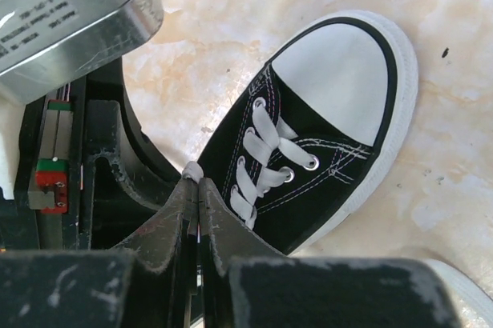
What is the fingertip distance to the shoe seen at 297,158?
6.1 centimeters.
